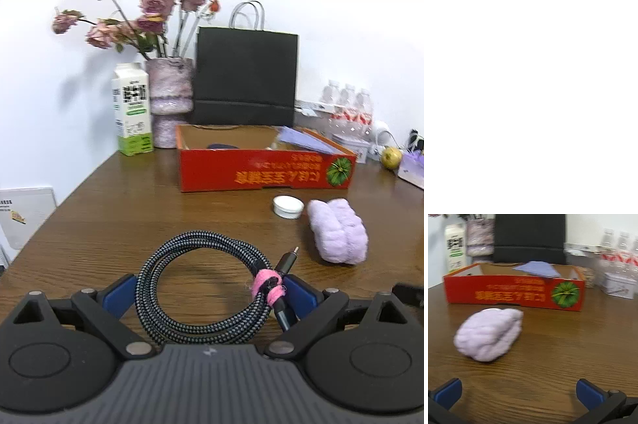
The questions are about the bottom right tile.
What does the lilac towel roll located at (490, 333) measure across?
7.2 cm
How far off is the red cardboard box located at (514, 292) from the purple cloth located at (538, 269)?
7.1 cm
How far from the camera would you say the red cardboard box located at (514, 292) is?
36.7 cm
